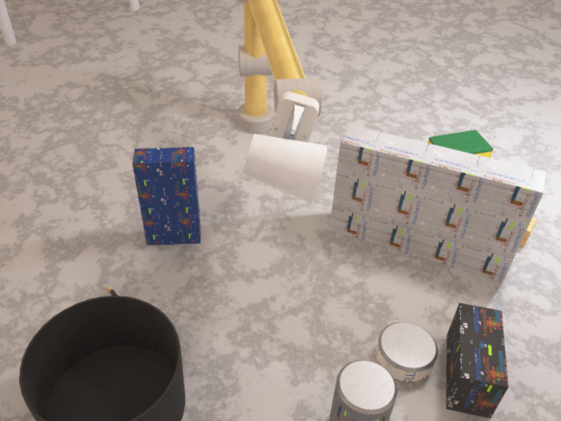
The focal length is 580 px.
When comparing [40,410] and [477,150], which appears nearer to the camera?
[40,410]

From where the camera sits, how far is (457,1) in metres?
1.820

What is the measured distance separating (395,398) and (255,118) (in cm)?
72.6

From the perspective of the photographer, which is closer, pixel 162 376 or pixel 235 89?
pixel 162 376

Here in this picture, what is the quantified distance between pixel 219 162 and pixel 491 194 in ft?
1.795

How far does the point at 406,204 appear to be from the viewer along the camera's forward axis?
96.1 cm

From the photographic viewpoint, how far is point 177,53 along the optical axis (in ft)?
5.059

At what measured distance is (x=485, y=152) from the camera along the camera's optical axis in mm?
1200

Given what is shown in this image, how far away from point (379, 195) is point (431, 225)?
0.319 feet

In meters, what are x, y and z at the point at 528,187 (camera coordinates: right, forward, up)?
(0.356, 0.863, 0.033)

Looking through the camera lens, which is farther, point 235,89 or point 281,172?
point 235,89

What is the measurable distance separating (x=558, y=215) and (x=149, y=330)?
2.558 feet

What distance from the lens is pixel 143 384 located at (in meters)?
0.819

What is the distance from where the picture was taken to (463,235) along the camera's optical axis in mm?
958

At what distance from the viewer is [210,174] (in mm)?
1172

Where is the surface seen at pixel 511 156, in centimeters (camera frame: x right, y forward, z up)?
(48.1, 124.7, 11.3)

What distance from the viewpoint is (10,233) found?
103.3 centimetres
